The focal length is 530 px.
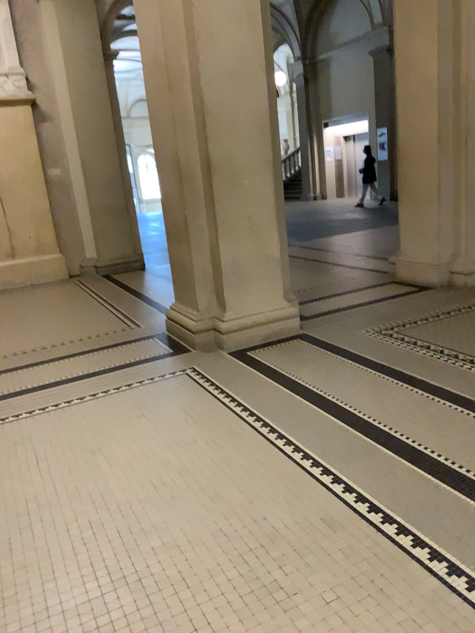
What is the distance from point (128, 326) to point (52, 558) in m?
3.09

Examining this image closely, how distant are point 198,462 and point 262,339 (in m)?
1.80

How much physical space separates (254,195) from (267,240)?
374 mm

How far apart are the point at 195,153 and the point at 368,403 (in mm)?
2186

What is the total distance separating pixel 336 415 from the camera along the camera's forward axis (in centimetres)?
288

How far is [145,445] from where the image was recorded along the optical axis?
2783 millimetres

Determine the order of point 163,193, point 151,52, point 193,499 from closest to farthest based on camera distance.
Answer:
point 193,499, point 151,52, point 163,193

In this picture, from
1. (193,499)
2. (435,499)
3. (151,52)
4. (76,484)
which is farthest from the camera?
(151,52)

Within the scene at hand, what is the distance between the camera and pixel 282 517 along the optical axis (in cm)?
211

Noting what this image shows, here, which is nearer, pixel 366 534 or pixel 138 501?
pixel 366 534

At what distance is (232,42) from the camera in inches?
149

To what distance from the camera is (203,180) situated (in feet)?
13.0

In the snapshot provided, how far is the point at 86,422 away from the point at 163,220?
6.41ft

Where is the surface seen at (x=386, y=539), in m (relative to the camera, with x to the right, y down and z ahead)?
(0.54, 0.81, 1.92)

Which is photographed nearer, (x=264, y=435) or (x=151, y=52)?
(x=264, y=435)

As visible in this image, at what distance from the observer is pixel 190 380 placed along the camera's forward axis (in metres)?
3.59

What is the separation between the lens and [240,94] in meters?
3.89

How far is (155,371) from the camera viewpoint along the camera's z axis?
3844mm

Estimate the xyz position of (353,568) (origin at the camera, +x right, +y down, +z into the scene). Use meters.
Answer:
(0.39, 0.86, 1.80)

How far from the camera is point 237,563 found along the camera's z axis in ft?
6.17

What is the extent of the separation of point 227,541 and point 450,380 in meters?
1.81

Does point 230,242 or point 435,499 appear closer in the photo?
point 435,499

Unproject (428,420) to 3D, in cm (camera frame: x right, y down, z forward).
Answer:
(97, 54, 272)
